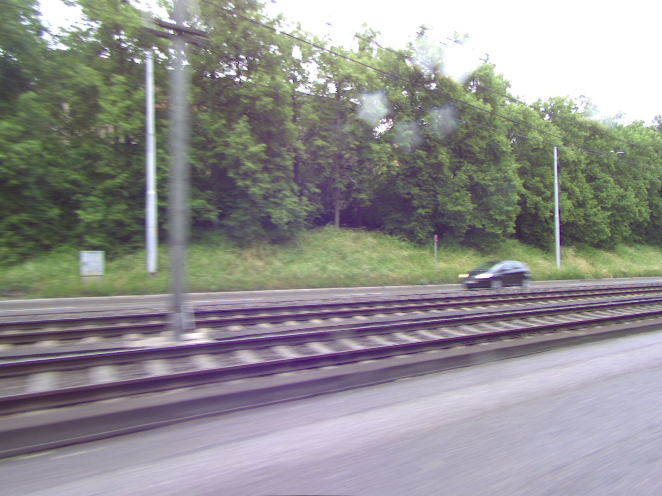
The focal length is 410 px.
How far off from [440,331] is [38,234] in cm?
1708

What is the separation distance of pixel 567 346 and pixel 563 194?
36.3 meters

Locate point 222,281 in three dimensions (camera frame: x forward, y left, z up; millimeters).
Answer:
(18549, 5013, -1475)

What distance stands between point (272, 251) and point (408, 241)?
474 inches

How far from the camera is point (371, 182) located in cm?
4502

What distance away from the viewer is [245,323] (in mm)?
8669

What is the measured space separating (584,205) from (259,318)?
1746 inches

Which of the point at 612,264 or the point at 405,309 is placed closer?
the point at 405,309

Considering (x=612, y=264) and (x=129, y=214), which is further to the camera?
(x=612, y=264)

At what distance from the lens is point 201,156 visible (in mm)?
22269

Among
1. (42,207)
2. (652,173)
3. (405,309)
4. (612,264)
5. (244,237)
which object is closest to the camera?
(405,309)

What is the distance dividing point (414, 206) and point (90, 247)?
21761 mm

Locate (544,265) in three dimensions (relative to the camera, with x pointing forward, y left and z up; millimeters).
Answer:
(33765, -17125, -1346)

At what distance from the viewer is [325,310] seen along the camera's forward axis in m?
11.1

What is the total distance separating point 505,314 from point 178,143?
27.8ft

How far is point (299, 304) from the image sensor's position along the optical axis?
11090 millimetres

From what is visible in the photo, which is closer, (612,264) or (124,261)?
(124,261)

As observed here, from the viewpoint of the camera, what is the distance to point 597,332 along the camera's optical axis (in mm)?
7900

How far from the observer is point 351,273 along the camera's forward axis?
2288cm

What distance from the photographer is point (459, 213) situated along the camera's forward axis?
3120 centimetres

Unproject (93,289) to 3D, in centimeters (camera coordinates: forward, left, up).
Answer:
(1523, 916, -155)

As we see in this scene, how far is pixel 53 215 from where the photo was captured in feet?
56.7

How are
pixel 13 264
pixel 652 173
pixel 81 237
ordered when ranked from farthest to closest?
1. pixel 652 173
2. pixel 81 237
3. pixel 13 264
